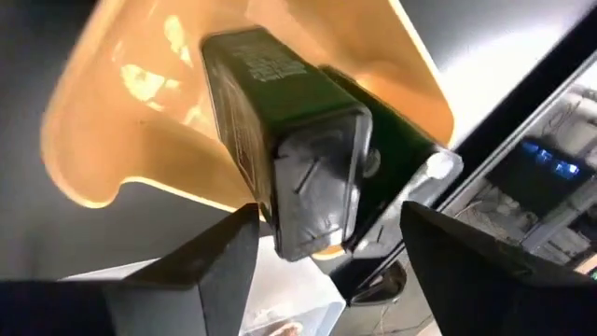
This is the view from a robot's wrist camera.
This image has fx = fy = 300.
From where the picture was taken, the green packet at pixel (295, 124) is about 8.2 cm away.
Lining up the fingers on the green packet at pixel (295, 124) means moving them 1.1 cm to the left and 3.8 cm up.
